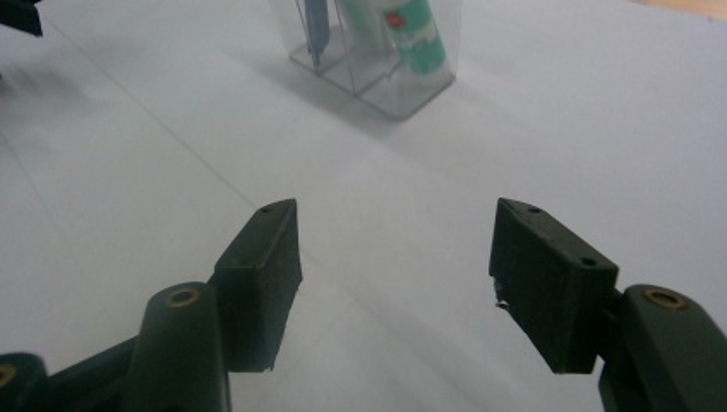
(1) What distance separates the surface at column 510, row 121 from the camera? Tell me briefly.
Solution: About 226 mm.
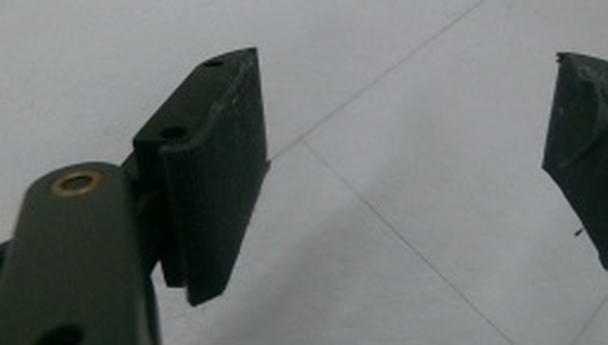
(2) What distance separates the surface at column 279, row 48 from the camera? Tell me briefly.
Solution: About 174 mm.
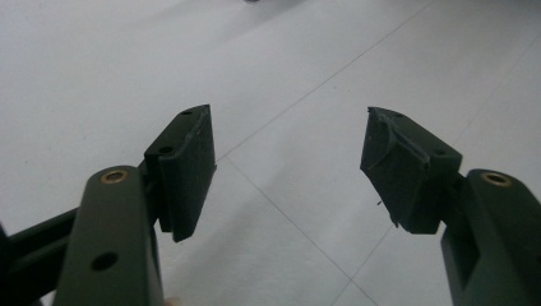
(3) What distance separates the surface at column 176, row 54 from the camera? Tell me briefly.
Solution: About 204 mm.
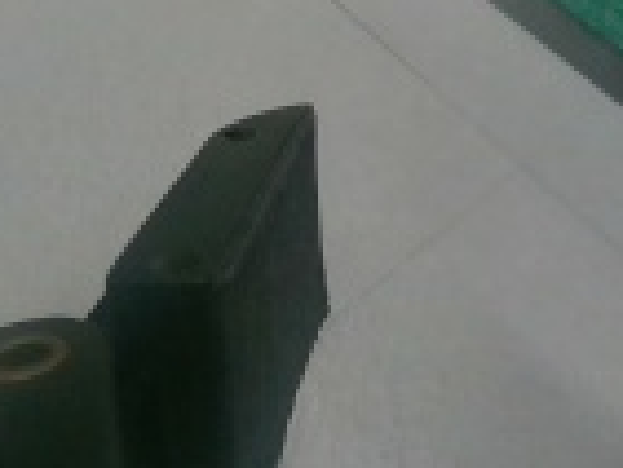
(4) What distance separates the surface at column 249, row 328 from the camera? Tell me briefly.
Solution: About 79 mm.
